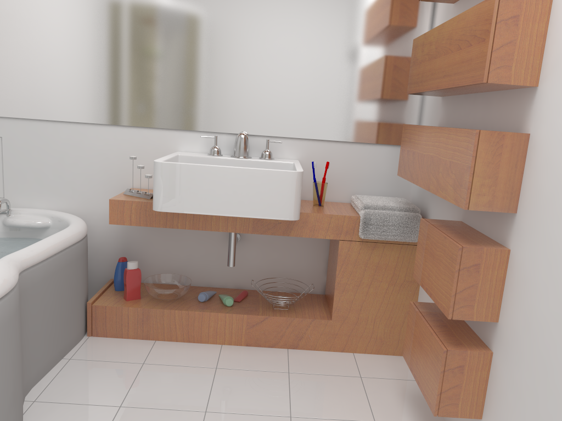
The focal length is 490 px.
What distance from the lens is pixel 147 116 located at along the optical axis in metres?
2.57

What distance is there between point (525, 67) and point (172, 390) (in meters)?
1.76

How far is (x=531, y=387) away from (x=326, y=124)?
1.62 m

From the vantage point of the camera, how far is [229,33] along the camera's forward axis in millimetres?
2496

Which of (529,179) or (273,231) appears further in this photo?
(273,231)

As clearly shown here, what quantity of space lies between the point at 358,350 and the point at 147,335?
1.07m

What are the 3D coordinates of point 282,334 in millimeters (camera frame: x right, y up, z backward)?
(7, -624, -2445)

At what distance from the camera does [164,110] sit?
2.57m

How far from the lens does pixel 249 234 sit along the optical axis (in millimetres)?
2712

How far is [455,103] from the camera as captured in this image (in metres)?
2.09

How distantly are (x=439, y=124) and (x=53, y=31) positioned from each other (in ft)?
6.51

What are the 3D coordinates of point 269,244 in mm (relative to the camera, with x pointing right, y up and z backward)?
(-63, -189, -2723)

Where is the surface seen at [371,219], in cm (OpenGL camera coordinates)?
(43, -4, -230)

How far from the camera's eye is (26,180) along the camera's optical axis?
8.68ft

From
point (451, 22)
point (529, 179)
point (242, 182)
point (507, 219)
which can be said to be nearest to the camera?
point (529, 179)

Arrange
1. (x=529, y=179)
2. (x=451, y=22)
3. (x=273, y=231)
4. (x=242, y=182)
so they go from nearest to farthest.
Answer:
(x=529, y=179) < (x=451, y=22) < (x=242, y=182) < (x=273, y=231)

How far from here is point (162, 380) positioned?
2.10 metres

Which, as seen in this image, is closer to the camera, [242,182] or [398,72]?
[242,182]

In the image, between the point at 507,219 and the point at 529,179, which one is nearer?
the point at 529,179

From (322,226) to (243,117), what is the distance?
0.74 m

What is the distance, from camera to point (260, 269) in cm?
275

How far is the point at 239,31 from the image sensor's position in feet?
8.18

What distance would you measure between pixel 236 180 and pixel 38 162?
1.24m
